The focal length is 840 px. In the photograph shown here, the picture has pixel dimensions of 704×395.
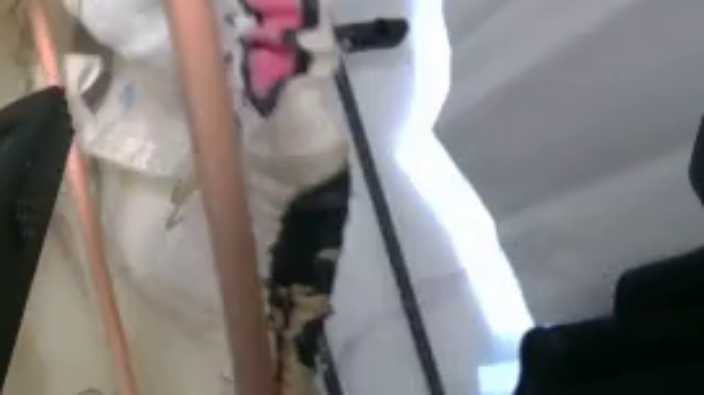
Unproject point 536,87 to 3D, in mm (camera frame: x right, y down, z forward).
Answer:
(239, -145, 1090)

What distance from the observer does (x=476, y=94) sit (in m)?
1.182

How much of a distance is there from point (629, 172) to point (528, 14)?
0.259 meters

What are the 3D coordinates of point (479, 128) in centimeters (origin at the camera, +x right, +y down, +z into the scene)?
(18.0, -10.0, 119.1)

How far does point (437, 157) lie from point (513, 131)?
0.137 meters

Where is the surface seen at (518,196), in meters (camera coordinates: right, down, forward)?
(0.227, -0.004, 1.160)

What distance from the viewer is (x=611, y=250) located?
40.95 inches

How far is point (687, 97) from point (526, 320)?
1.397 ft

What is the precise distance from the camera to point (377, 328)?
1.156m

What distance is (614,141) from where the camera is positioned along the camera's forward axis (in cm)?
100.5

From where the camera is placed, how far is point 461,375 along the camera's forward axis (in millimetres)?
1178

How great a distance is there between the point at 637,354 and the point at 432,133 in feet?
1.958

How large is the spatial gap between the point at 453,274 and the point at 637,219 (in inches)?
11.41

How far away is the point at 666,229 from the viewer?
0.967 m

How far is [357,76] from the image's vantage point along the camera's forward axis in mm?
1233

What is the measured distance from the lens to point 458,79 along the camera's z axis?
48.46 inches

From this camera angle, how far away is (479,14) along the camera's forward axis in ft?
4.013
